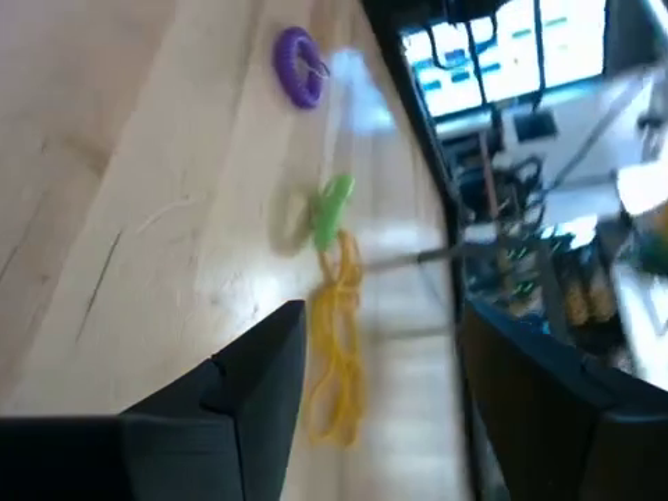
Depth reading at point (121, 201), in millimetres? 142 millimetres
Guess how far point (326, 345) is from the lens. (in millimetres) 252 millimetres
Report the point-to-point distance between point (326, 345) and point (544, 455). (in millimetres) 187 millimetres
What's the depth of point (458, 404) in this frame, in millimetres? 578 millimetres
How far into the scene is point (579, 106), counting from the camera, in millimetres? 3458 millimetres
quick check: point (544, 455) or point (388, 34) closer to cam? Point (544, 455)
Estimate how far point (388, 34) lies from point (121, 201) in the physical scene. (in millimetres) 467 millimetres
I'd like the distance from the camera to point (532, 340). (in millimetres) 81 millimetres
